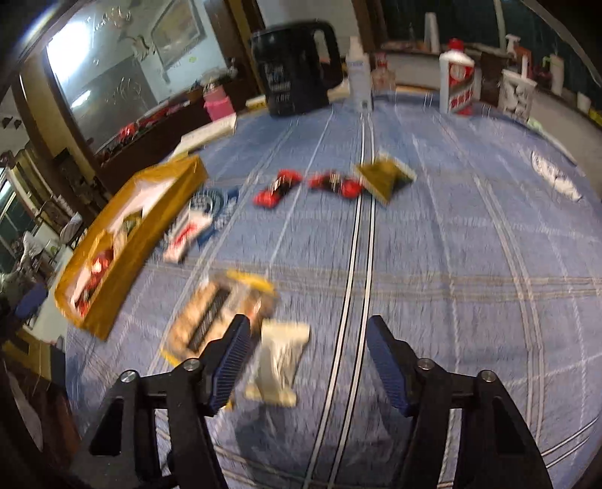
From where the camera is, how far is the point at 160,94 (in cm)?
299.0

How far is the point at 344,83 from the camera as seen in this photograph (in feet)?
1.496

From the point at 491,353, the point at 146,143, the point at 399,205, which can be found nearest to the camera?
the point at 491,353

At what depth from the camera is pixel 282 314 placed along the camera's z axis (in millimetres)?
173

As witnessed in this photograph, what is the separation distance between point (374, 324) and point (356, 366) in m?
0.048

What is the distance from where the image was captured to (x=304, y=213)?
0.780ft

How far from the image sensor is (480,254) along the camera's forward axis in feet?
0.540

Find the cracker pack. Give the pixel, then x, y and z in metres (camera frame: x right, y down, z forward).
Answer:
(211,312), at (-0.073, 0.041, 0.162)

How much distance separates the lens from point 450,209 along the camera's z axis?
0.201 meters

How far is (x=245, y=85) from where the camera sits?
129.3 centimetres

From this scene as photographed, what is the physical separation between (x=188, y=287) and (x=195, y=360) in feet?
0.506

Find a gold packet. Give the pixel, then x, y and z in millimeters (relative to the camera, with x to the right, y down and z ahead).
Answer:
(384, 177), at (78, -81, 213)

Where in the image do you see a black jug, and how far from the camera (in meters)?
[297, 72], 0.380 meters

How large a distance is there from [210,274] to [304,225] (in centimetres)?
10.5

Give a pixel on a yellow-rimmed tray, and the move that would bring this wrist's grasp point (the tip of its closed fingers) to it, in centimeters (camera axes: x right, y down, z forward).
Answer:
[124,263], offset (-22.1, -3.0, 8.7)

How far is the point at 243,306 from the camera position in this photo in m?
0.162

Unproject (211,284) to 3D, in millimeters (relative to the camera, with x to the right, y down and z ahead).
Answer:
(-79, 21, 179)

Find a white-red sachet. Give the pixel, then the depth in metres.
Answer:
(184,237), 0.242 metres

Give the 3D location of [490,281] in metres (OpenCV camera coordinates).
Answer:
(0.152, 0.019, 0.147)

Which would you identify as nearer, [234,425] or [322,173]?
[234,425]

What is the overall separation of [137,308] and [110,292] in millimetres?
42
